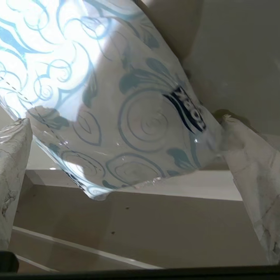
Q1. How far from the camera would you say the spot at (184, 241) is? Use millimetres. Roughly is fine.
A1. 434

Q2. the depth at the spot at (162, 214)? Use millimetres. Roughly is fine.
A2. 493

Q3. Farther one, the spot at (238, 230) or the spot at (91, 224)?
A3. spot at (91, 224)

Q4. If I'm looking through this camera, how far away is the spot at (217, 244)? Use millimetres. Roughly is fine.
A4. 410

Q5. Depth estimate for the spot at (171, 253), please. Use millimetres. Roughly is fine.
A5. 426

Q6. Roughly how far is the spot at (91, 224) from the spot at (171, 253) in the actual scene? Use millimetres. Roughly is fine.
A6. 190

